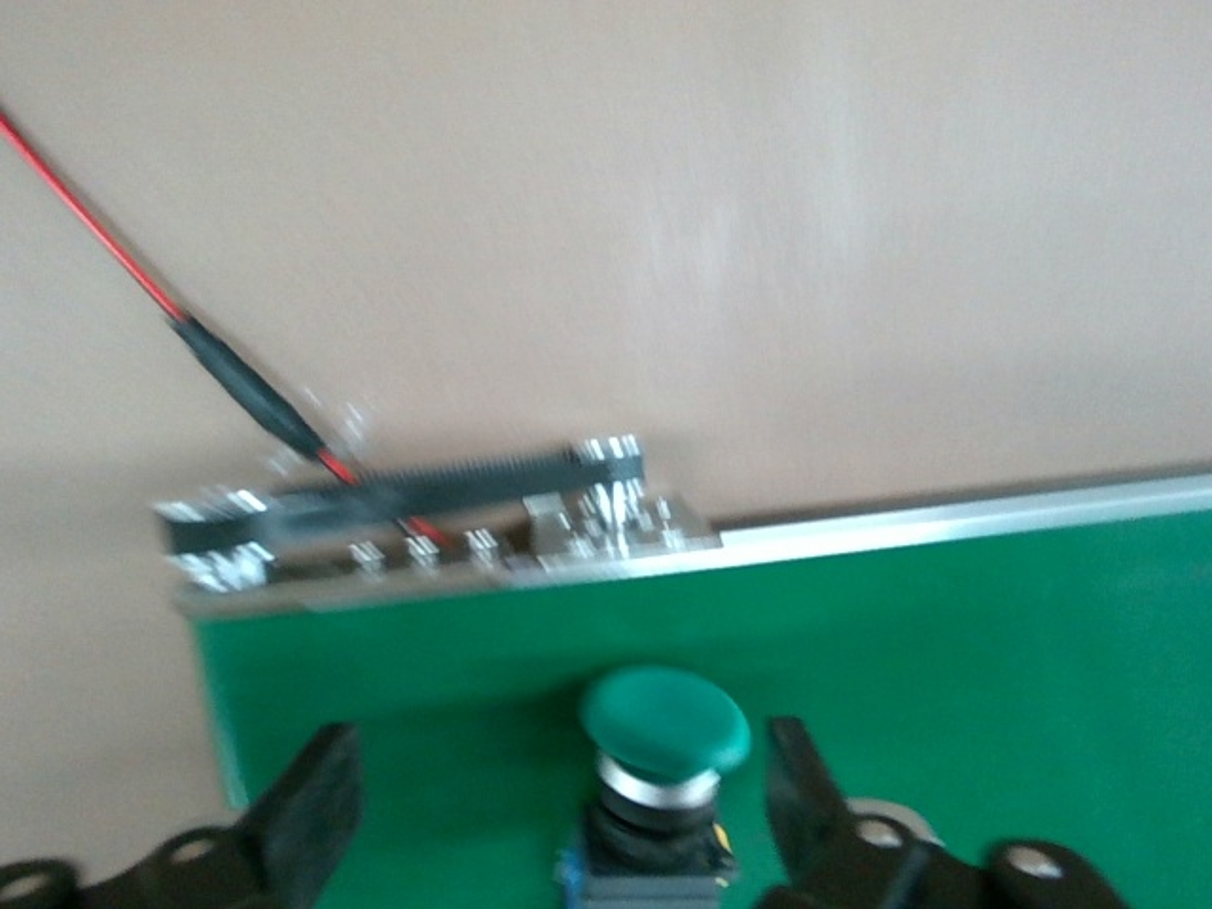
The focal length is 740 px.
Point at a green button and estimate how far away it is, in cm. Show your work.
Pixel: (663, 720)
Edge pixels: (584, 724), (747, 724)
Apparent span = 747 − 584 = 163 px
True span ≈ 4.1 cm
Distance from the camera = focal length × true span ÷ apparent span = 740 × 4.1 ÷ 163 = 18.6 cm
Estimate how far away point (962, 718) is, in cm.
20.2
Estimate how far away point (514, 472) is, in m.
0.200
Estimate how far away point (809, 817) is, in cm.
11.6
